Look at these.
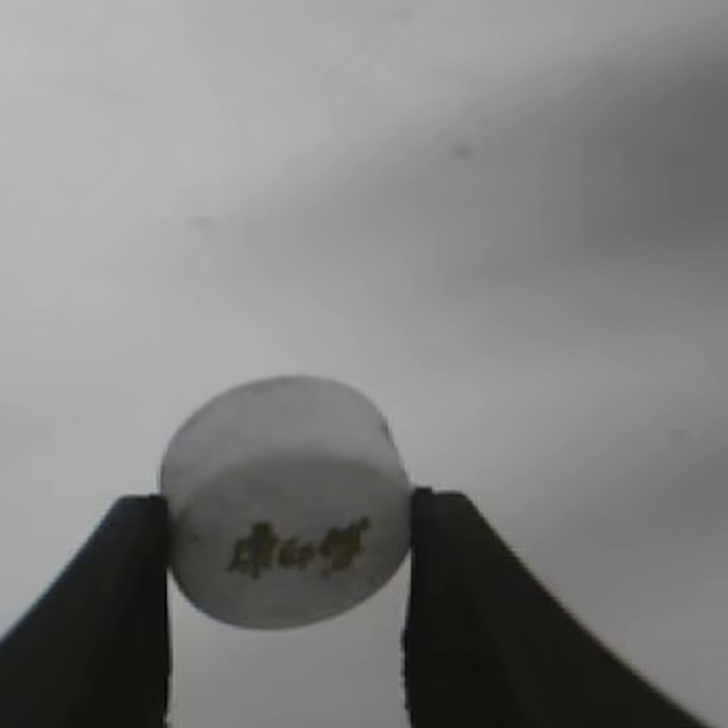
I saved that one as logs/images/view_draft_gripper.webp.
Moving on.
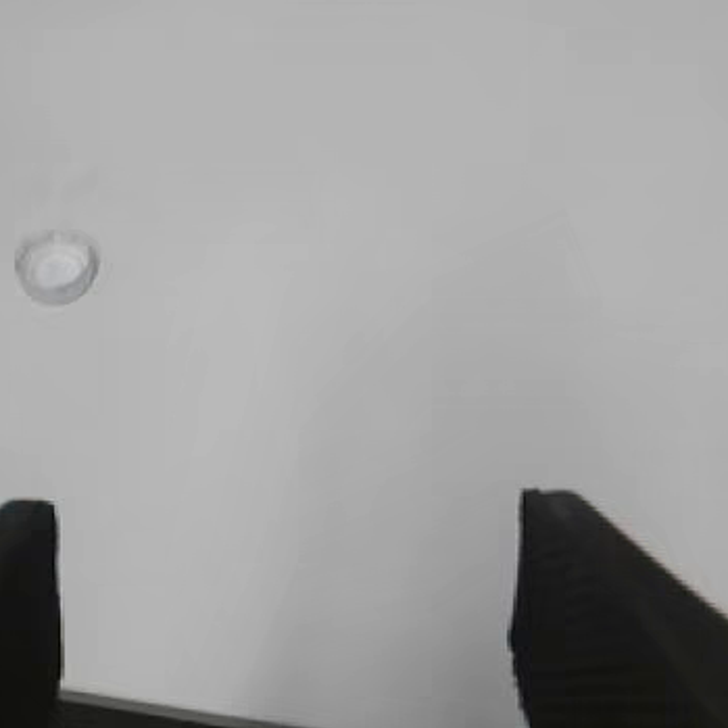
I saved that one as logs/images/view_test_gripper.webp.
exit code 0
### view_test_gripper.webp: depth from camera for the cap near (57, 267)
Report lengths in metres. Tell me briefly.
The depth is 0.399 m.

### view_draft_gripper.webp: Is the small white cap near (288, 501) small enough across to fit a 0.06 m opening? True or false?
True.

